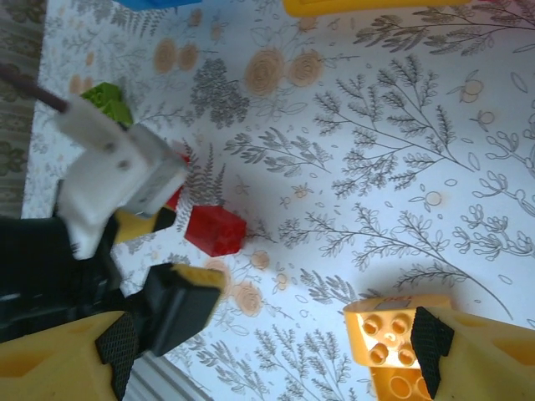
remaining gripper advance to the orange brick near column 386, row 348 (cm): 6
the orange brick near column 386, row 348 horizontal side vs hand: right
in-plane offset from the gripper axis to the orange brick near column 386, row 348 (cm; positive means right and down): 6, 8
